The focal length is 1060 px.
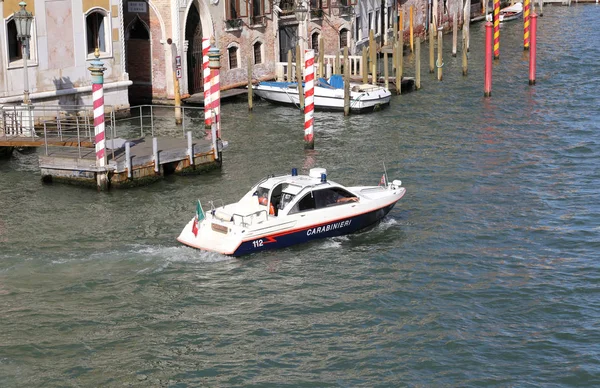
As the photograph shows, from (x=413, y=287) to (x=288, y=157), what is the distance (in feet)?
43.2

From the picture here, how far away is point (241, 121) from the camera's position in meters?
41.5

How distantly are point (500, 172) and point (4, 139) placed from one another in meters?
15.0

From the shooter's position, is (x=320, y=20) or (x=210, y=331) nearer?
(x=210, y=331)

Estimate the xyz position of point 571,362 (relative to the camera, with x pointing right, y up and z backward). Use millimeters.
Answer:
(4881, -3029, -19062)

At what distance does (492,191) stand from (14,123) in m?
15.3

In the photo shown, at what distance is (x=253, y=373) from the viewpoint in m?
18.6

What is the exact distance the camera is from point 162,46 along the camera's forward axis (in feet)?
143

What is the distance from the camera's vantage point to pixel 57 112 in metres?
35.7

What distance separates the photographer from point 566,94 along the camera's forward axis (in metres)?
45.7

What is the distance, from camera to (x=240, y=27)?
46.8 metres

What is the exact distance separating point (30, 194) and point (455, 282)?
43.1 feet

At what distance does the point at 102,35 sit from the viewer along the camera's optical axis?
40.0 m

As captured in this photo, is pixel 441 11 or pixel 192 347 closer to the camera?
pixel 192 347

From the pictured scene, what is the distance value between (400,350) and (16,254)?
378 inches

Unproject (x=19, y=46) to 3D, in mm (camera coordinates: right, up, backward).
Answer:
(-9630, 5064, -36406)

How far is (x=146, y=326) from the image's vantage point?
20453mm

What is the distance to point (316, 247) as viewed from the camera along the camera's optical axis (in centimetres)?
2484

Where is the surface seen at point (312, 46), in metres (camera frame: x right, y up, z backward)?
(0.63, 7.39, -53.12)

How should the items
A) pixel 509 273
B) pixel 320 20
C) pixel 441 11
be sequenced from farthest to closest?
pixel 441 11
pixel 320 20
pixel 509 273

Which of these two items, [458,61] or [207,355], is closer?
[207,355]

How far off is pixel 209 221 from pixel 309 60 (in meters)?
11.5

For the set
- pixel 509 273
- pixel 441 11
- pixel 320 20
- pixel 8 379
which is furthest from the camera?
pixel 441 11
